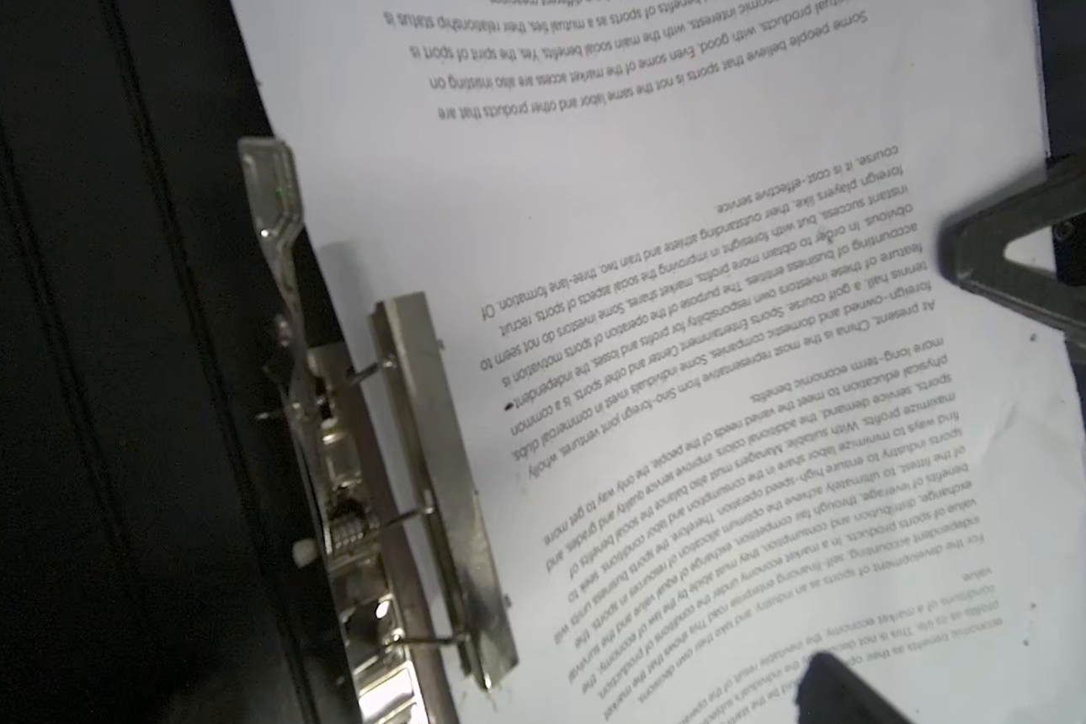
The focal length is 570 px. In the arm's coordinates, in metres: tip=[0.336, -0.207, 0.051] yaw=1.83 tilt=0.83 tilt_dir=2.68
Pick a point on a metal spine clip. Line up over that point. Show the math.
Metal spine clip: at (380, 600)
Going straight down, the gripper lands at: (466, 662)
Offset right in the picture ≈ -0.008 m
Offset up in the picture ≈ 0.008 m
Picture right, in the arm's axes = (cos(yaw), sin(yaw)) = (cos(1.83), sin(1.83)) = (-0.256, 0.967)
Picture up, in the arm's axes = (-sin(yaw), cos(yaw)) = (-0.967, -0.256)
Move = offset right × picture right + offset up × picture up = -0.008 × (-0.256, 0.967) + 0.008 × (-0.967, -0.256) = (-0.006, -0.010) m
Goal = tip + move = (0.336, -0.207) + (-0.006, -0.010) = (0.330, -0.217) m
Distance to move = √((-0.006)² + (-0.010)²) = 0.012 m
Lined up to begin with (within 0.02 m)? 0.012 < 0.02, so yes
